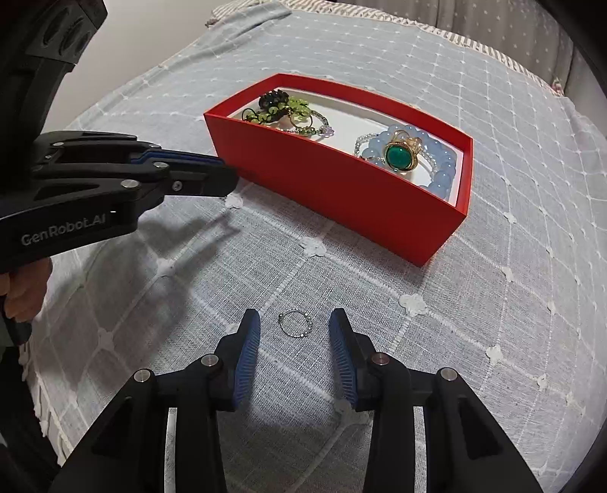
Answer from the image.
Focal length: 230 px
(1) How far back from the lens is the spot at (187,109)?
Options: 0.437 m | 0.266 m | 0.098 m | 0.161 m
Solution: 0.266 m
(2) So how far away from us is the spot at (336,65) in this picture?
Options: 0.548 m | 0.358 m
Solution: 0.358 m
(3) Straight-line distance, the spot at (208,270) to the spot at (336,65)?
Options: 0.482 m | 0.865 m
Solution: 0.482 m
(4) For this image, determine the depth of the spot at (208,270).
Options: 0.140 m | 0.234 m
Solution: 0.140 m
(5) Work out how far the spot at (376,208) is from the camera's viewpoint.
Options: 0.056 m | 0.120 m | 0.259 m
Solution: 0.120 m
(6) Find the distance between the spot at (112,175) and the camera.
Options: 0.016 m | 0.032 m | 0.065 m | 0.133 m
Solution: 0.065 m
(7) Based on this photo, what's the distance between the spot at (112,175) and the spot at (414,275)?
Options: 0.165 m | 0.235 m
Solution: 0.165 m
